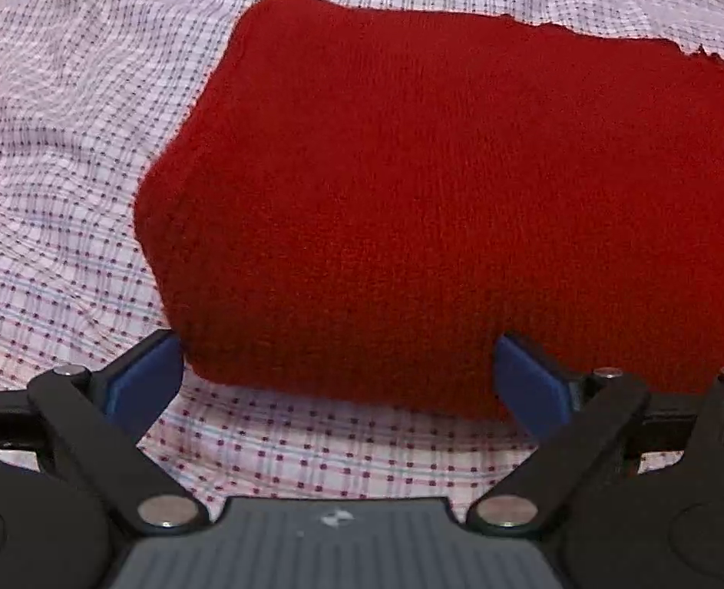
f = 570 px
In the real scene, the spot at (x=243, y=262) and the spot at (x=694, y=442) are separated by 11.7 centimeters, point to point.
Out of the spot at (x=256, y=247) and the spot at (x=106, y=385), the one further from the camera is the spot at (x=256, y=247).
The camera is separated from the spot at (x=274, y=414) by 17.1 centimeters.
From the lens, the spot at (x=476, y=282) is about 15.5 centimeters away.
